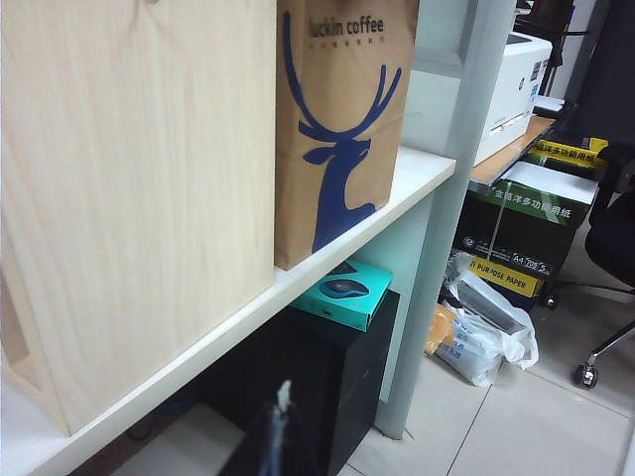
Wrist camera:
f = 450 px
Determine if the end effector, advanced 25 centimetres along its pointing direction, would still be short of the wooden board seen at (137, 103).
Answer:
No
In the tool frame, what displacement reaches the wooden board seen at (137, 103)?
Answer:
Left by 9.0 centimetres, up by 2.7 centimetres, forward by 17.4 centimetres
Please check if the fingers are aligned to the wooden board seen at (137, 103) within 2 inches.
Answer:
No
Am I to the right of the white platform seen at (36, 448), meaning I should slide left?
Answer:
Yes
